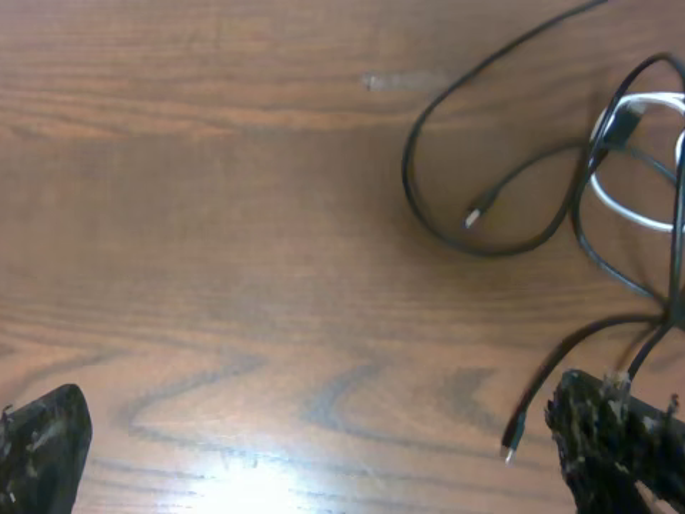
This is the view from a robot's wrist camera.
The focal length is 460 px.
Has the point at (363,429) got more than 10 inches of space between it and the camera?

Yep

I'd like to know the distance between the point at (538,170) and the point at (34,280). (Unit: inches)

16 inches

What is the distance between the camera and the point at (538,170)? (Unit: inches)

14 inches

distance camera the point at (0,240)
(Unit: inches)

14 inches

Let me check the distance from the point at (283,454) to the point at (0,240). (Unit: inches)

11 inches

